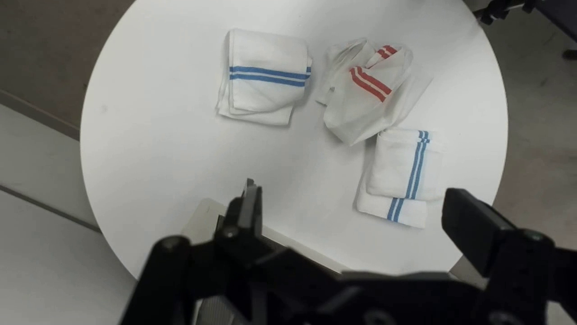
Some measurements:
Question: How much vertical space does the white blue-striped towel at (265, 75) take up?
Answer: It's 0.066 m tall.

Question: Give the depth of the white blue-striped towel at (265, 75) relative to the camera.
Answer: 0.597 m, roughly.

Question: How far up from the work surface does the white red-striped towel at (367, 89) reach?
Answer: It stands 0.136 m high.

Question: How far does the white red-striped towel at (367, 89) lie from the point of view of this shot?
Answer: Roughly 0.574 m.

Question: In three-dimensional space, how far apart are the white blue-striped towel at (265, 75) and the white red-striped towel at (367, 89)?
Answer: 0.183 m or so.

